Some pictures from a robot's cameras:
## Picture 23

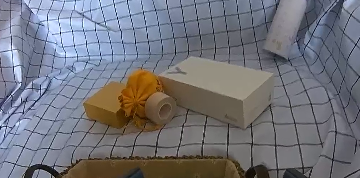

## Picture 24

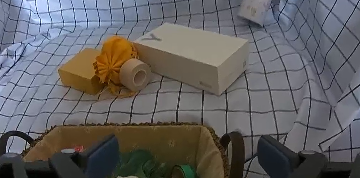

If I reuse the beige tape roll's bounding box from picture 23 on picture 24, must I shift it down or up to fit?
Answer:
up
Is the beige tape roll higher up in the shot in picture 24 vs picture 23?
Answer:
yes
